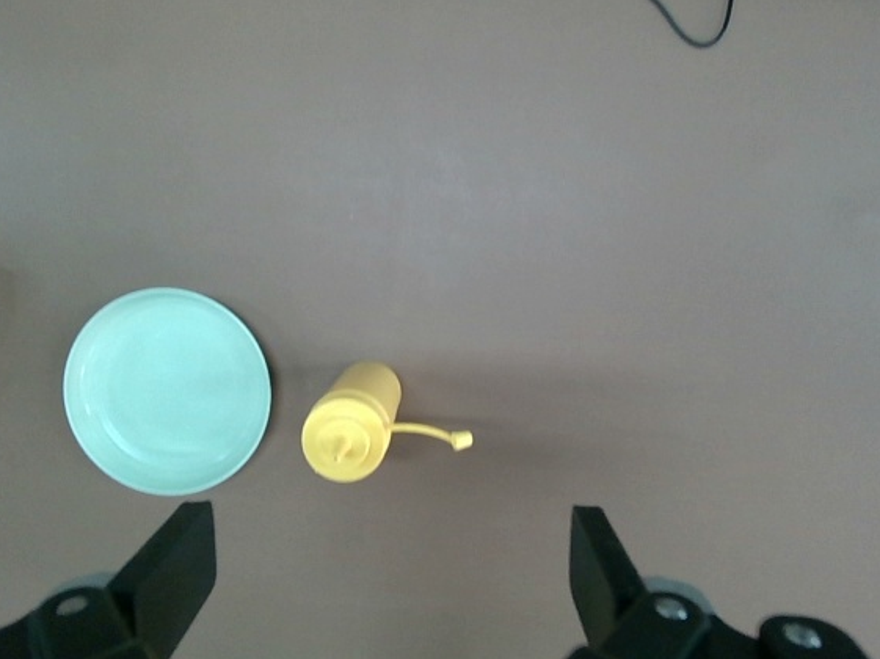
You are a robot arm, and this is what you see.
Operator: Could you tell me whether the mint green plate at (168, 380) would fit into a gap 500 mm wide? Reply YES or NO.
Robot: YES.
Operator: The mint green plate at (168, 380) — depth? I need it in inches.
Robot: About 23.2 in.
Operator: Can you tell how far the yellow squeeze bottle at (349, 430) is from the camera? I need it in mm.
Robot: About 428 mm.
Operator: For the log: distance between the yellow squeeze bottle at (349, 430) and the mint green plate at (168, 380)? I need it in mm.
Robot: About 259 mm.
